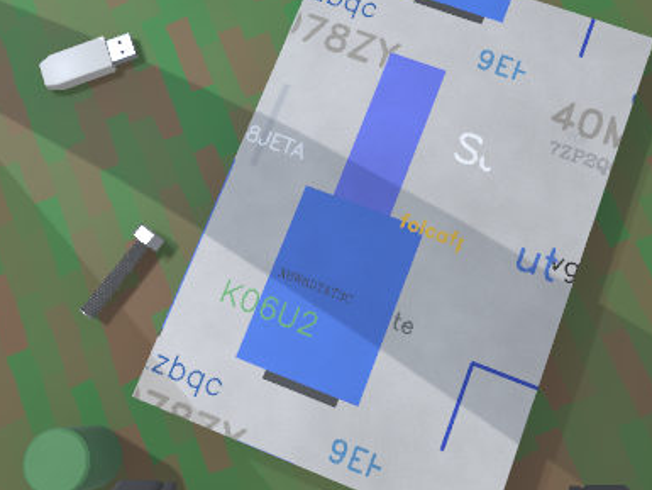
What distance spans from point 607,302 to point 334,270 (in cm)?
12.1

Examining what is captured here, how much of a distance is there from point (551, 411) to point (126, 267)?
0.197m

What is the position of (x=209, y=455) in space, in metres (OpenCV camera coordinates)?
(-0.051, 0.091, 0.369)

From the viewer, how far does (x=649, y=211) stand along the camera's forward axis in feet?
1.224

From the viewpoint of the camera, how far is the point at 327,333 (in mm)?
358

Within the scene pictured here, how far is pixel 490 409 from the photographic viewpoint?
0.346 metres

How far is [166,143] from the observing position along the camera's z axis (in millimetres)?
397

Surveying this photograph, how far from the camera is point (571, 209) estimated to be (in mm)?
359

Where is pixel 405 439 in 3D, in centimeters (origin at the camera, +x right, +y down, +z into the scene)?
(3.3, 8.0, 34.7)

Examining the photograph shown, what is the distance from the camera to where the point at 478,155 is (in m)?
0.367

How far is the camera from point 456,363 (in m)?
0.351

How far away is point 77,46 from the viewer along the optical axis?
40.2 centimetres
